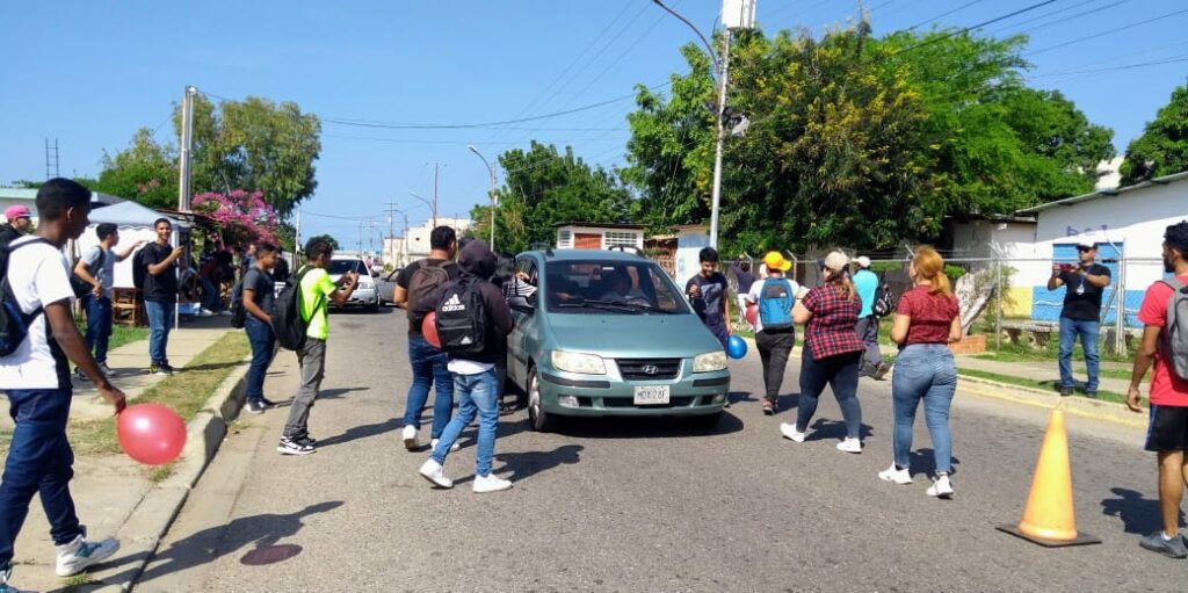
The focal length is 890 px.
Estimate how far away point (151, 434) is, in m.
4.219
